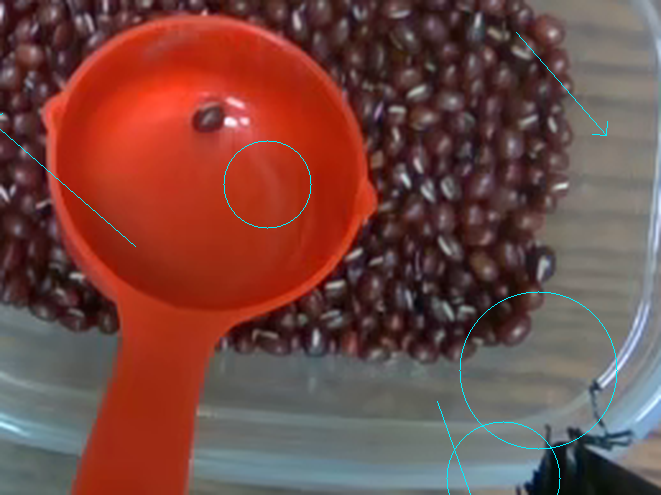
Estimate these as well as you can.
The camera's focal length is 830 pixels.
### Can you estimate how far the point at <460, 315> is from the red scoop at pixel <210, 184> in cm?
Somewhere around 7 centimetres.

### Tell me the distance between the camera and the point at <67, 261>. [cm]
19 centimetres.

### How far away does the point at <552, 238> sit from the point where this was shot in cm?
It's 22 centimetres away.

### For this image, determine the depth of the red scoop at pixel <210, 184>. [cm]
I'd say 18 centimetres.

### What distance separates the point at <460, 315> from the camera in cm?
It's roughly 21 centimetres from the lens.

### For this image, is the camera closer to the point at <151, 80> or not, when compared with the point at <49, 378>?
yes

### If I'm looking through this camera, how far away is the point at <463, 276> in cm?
Roughly 21 centimetres from the viewpoint.

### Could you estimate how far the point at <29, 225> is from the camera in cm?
That's 18 centimetres.

